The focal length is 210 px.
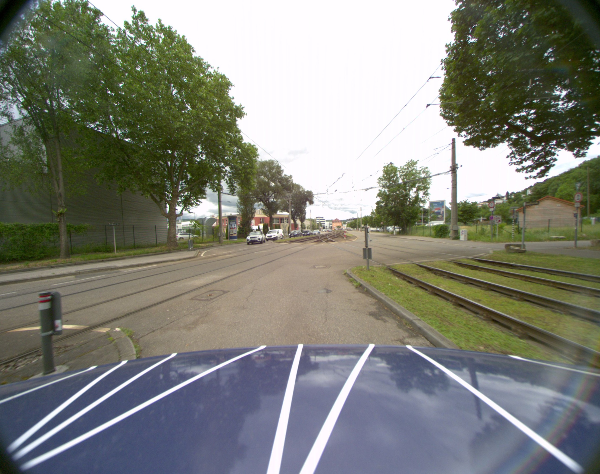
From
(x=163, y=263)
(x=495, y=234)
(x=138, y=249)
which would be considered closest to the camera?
(x=163, y=263)

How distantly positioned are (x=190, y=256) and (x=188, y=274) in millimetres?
6646

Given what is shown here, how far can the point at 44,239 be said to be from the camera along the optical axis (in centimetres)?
1612

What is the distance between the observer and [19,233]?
14863 millimetres

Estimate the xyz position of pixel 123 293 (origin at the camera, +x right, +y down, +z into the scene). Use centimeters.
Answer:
(-530, 162, 630)

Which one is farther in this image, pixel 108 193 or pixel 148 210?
pixel 148 210

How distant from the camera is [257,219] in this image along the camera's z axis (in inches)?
2634

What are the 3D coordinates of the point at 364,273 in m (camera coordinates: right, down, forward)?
(1.97, 1.06, 6.58)

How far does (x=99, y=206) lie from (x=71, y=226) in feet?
17.1

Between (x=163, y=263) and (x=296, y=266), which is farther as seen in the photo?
(x=163, y=263)

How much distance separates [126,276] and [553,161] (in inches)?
952

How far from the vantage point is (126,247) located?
2235 centimetres

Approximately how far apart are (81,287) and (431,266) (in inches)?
486

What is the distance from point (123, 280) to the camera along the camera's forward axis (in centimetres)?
793

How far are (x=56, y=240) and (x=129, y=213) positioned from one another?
8.80 metres

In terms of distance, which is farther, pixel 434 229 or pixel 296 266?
pixel 434 229

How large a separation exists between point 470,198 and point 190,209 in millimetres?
67705

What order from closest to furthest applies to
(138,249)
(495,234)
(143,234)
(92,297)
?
(92,297)
(495,234)
(138,249)
(143,234)

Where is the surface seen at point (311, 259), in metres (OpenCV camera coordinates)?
(0.51, 0.96, 10.00)

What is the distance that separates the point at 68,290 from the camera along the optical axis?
22.1ft

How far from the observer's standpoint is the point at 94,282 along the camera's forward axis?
311 inches

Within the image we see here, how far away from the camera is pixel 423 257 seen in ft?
31.9

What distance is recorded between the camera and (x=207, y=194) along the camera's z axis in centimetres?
2738
